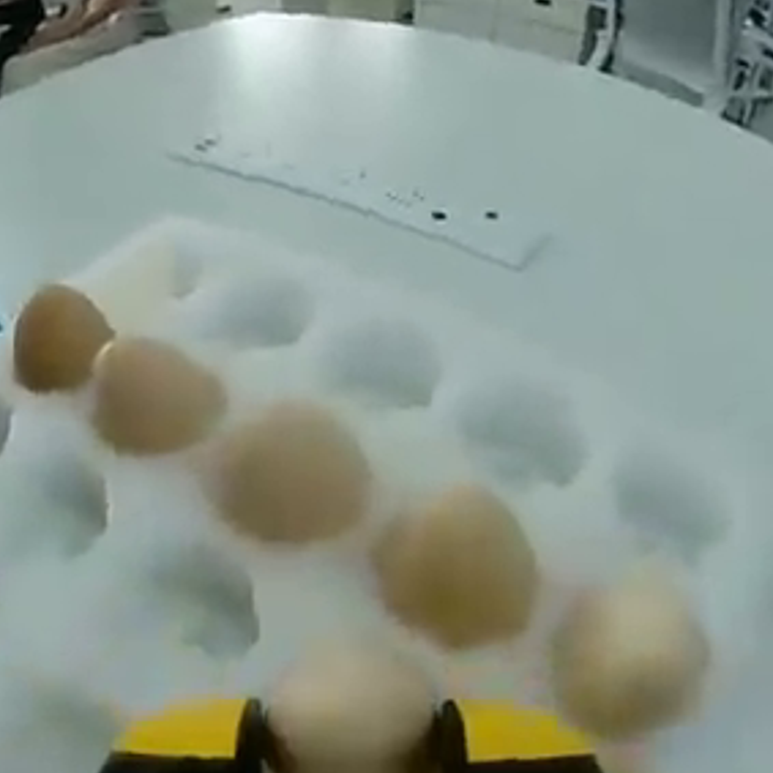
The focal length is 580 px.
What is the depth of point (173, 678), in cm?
12.4
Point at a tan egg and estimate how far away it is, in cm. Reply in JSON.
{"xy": [457, 566], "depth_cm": 12.7}
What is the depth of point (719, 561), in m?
0.144
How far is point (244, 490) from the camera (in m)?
0.147
